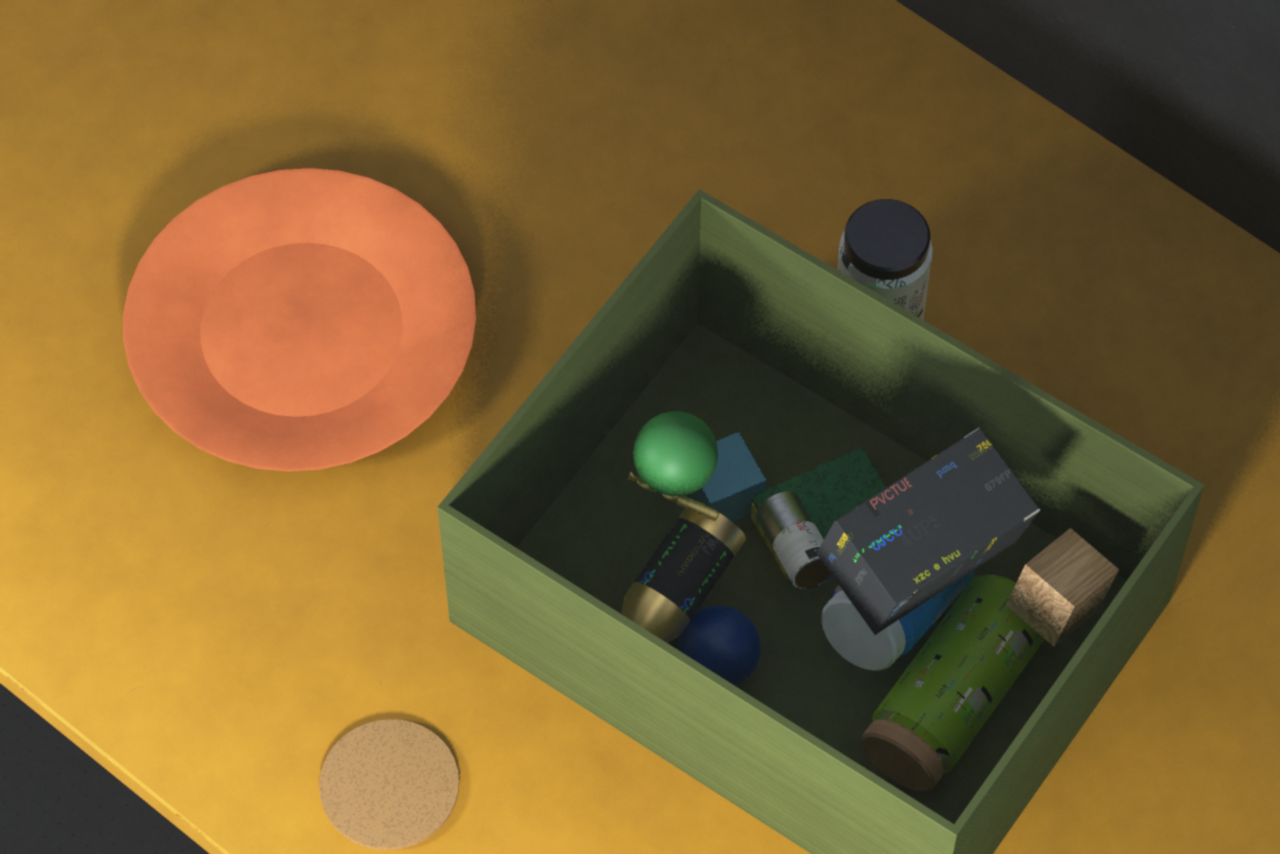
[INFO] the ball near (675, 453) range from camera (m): 2.35
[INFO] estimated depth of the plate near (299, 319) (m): 2.57
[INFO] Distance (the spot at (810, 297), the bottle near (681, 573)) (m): 0.21
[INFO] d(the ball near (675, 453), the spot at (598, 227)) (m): 0.32
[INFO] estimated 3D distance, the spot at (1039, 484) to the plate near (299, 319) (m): 0.55
